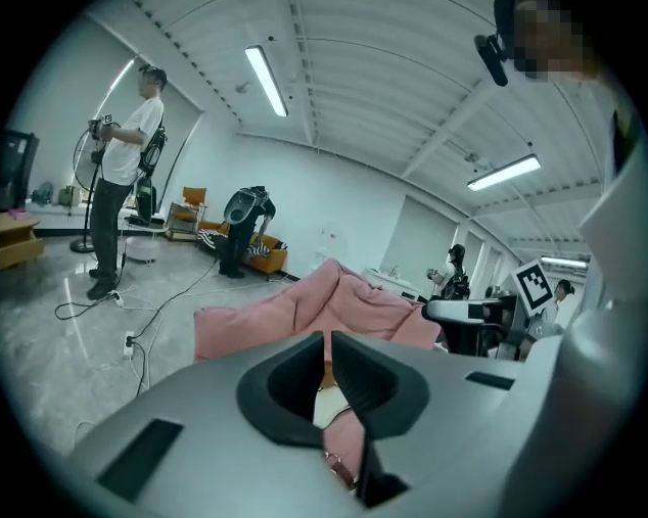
What depth does the camera see the point at (386, 241) at?
1. 18 feet
2. 9 feet
2
What depth does the camera see the point at (277, 190) at?
1. 14 feet
2. 22 feet
3. 9 feet
3
What depth does the camera see the point at (388, 188) at?
1. 4 feet
2. 6 feet
3. 9 feet
3
What depth does the camera see the point at (408, 192) at?
1. 13 feet
2. 9 feet
2
What depth does the camera see the point at (249, 310) at?
1. 3 feet
2. 2 feet
3. 5 feet
2
What depth does the camera see the point at (239, 152) at?
1. 34 feet
2. 9 feet
3. 66 feet
4. 18 feet
2
If I drew a straight line from the point at (239, 152) to the point at (249, 310), how long would it be?
1. 12 feet
2. 20 feet
3. 34 feet
1
2.5 feet — is the point at (401, 334) closer than that to the camera?
1. Yes
2. No
1
